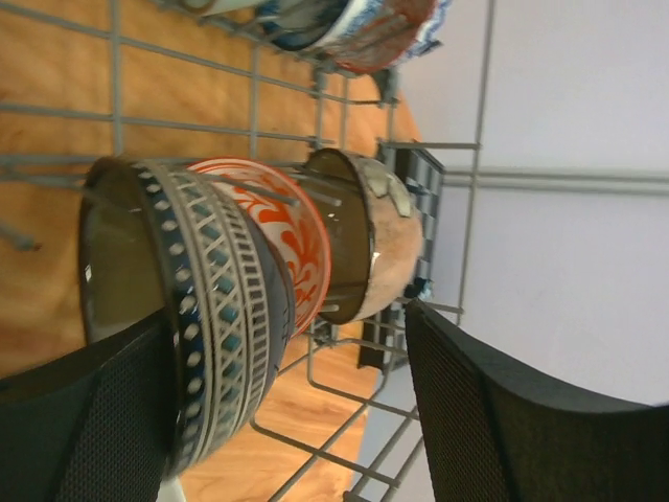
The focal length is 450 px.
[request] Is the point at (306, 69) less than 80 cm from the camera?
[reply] yes
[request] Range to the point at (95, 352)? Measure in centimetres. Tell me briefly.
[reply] Estimated at 9.4 cm.
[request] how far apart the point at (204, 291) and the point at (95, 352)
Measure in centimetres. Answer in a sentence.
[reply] It's about 3.5 cm.
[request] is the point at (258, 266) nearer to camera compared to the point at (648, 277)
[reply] yes
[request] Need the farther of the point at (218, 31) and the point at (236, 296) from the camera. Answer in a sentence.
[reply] The point at (218, 31) is more distant.
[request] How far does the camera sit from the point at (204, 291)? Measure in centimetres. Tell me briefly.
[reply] 12.4 cm, roughly.
